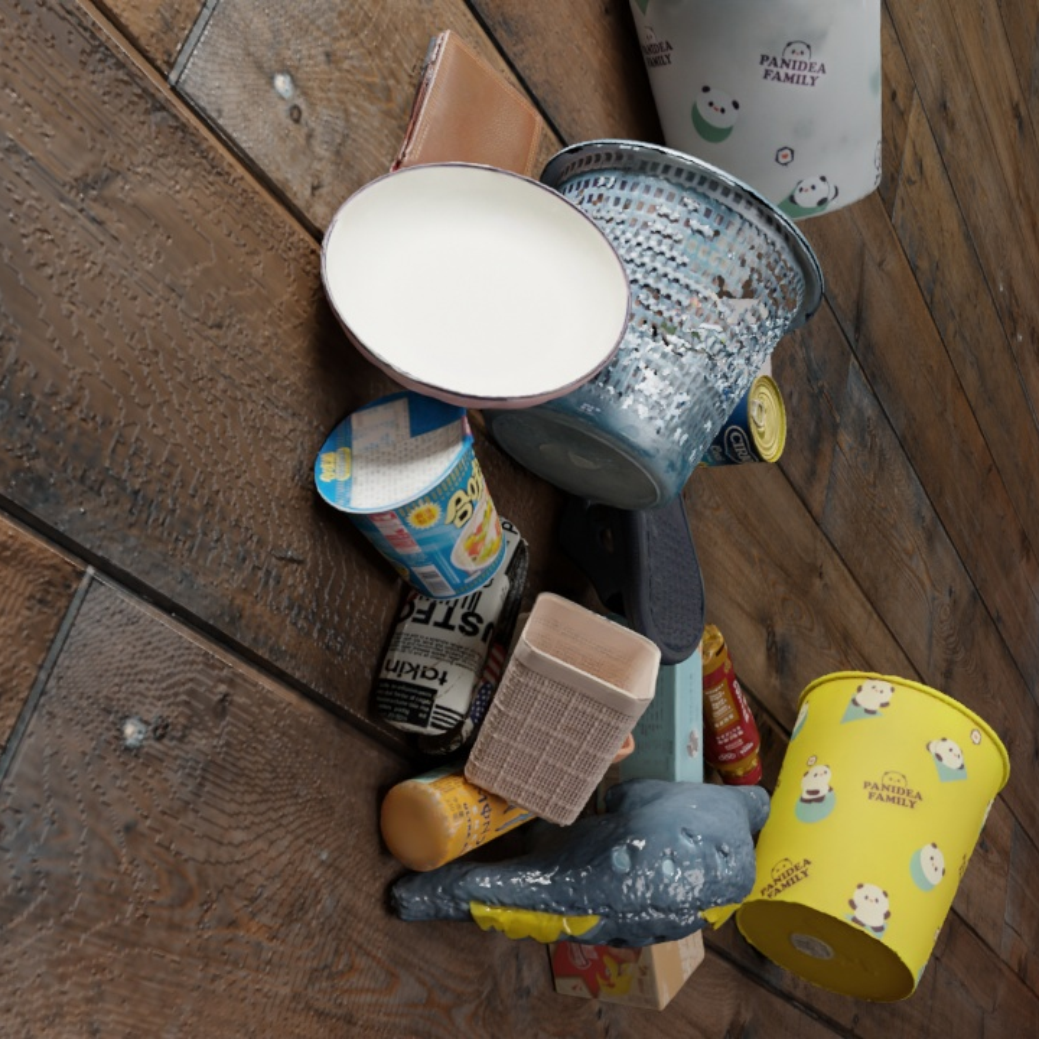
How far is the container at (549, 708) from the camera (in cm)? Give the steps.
Opposite edges: (607, 619), (515, 806)
True size ≈ 13.4 cm
Apparent size = √((607 − 515)² + (806 − 619)²) = 208 px
Focal length ≈ 1320 px
Distance from the camera = focal length × true size ÷ apparent size = 1320 × 13.4 ÷ 208 = 85.0 cm
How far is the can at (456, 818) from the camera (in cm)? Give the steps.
Opposite edges: (405, 867), (522, 808)
True size ≈ 8.8 cm
Apparent size = √((522 − 405)² + (867 − 808)²) = 131 px
Distance from the camera = focal length × true size ÷ apparent size = 1320 × 8.8 ÷ 131 = 88.7 cm
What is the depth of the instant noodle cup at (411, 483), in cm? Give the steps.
Opposite edges: (347, 417), (502, 566)
True size ≈ 13.4 cm
Apparent size = √((502 − 347)² + (566 − 417)²) = 215 px
Distance from the camera = focal length × true size ÷ apparent size = 1320 × 13.4 ÷ 215 = 82.3 cm
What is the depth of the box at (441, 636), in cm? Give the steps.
Opposite edges: (507, 519), (423, 752)
True size ≈ 16.6 cm
Apparent size = √((507 − 423)² + (752 − 519)²) = 248 px
Distance from the camera = focal length × true size ÷ apparent size = 1320 × 16.6 ÷ 248 = 88.4 cm
